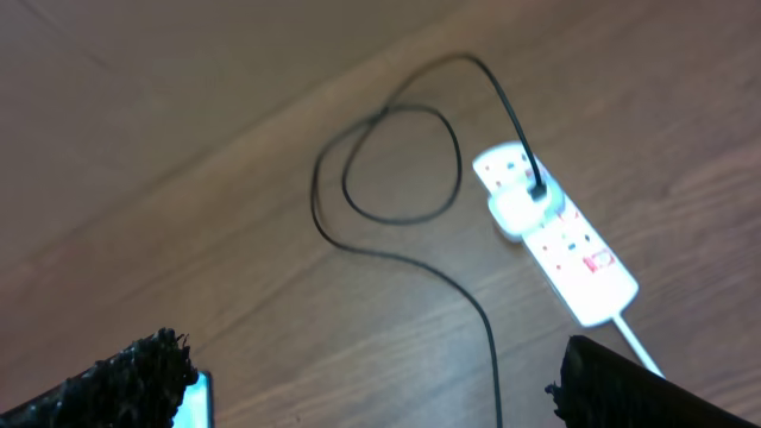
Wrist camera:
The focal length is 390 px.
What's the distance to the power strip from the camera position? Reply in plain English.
Looking through the camera, the power strip is about 36.5 cm away.
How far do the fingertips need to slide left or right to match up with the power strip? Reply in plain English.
The side-to-side move that centers the gripper on the power strip is 20.1 cm right.
